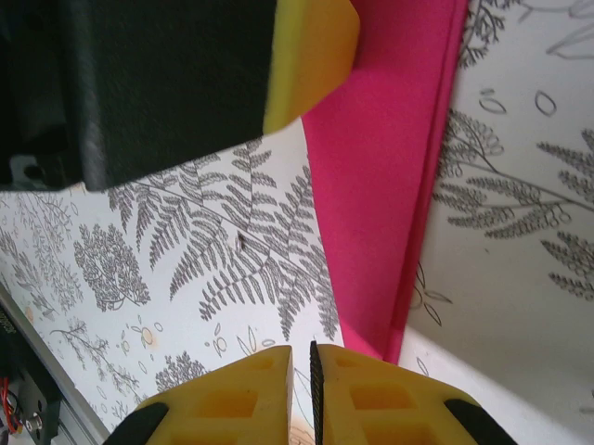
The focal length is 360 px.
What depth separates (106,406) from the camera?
233 millimetres

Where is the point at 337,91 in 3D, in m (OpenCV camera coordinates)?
(0.011, -0.037, 0.103)

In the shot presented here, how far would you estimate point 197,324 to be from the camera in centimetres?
16.2

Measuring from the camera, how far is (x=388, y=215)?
101 millimetres

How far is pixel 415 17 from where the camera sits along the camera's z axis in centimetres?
8.8

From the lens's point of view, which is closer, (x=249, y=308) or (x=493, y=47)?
(x=493, y=47)

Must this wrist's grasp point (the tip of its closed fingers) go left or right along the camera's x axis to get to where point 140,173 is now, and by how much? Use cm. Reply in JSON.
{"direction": "left", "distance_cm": 3.2}

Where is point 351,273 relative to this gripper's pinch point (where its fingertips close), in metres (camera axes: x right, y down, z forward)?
(0.015, -0.020, 0.018)

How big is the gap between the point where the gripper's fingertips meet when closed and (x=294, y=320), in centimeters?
3.6

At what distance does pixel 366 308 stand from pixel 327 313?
0.016 metres

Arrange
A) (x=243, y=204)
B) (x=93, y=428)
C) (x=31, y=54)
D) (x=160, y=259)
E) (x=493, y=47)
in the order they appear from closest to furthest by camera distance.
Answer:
(x=31, y=54), (x=493, y=47), (x=243, y=204), (x=160, y=259), (x=93, y=428)

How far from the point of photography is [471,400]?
62 mm

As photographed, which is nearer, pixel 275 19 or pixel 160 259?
pixel 275 19

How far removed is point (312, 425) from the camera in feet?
0.437

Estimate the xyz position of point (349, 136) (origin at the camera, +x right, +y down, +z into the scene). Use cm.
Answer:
(1.4, -2.4, 10.4)

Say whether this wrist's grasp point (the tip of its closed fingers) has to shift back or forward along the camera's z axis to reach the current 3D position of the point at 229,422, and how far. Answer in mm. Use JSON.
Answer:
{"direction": "back", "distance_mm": 36}

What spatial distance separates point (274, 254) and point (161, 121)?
0.238 feet

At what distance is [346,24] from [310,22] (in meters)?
0.019

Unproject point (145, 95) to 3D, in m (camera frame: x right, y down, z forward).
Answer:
(-0.027, -0.022, 0.062)

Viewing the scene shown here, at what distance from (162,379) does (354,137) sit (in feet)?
0.528

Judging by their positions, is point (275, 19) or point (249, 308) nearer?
point (275, 19)

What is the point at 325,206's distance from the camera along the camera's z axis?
113 mm

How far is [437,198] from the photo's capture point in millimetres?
95

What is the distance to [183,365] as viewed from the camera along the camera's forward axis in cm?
17.4

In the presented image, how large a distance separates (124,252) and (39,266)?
0.395ft

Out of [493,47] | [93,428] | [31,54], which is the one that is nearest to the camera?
[31,54]

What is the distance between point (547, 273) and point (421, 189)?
0.114 feet
